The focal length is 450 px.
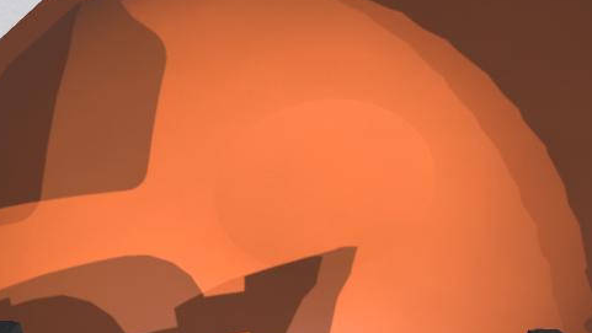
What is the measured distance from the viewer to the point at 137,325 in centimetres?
14.7

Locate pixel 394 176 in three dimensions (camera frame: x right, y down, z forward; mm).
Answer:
(31, 3, 141)

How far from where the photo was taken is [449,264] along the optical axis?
16.1 centimetres

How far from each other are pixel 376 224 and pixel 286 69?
0.065 m

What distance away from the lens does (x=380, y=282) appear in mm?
169

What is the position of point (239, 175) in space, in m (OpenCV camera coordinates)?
(-0.017, 0.003, 0.137)

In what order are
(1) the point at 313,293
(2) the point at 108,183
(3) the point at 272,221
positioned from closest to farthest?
1. (2) the point at 108,183
2. (3) the point at 272,221
3. (1) the point at 313,293

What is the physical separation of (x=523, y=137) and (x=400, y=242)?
0.182 ft

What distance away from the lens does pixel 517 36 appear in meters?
0.101

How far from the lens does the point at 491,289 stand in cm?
15.7

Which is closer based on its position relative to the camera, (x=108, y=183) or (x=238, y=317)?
(x=108, y=183)

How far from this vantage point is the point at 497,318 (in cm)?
15.7

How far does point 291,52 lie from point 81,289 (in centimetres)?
9.1

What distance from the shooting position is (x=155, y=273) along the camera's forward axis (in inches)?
5.82

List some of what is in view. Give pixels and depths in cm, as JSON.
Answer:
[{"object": "bowl", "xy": [324, 170], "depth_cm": 13.8}]

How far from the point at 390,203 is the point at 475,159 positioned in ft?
0.098

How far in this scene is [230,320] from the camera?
165mm
